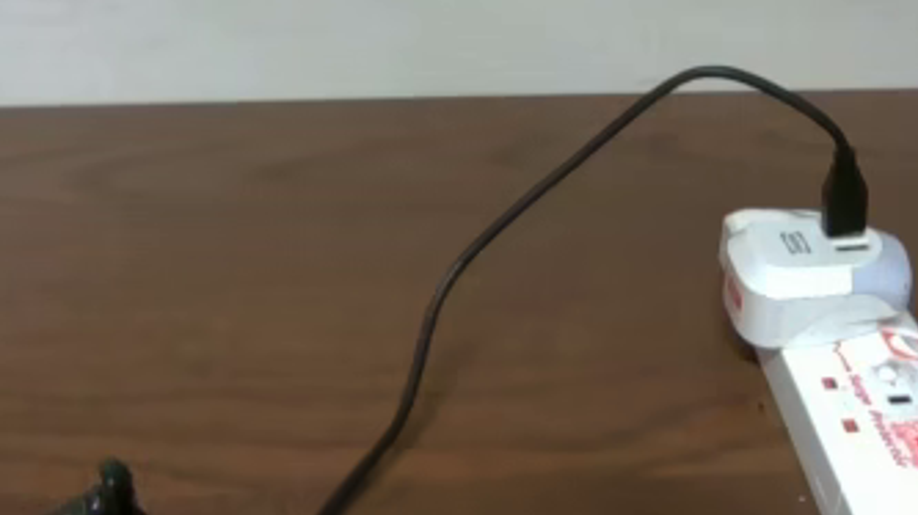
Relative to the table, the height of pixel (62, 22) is 5.9 cm.
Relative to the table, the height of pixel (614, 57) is 2.5 cm.
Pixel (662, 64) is 1.9 cm above the table.
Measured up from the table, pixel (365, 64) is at 2.5 cm.
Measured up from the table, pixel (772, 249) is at 5.6 cm.
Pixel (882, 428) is 2.7 cm above the table.
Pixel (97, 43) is 4.4 cm above the table.
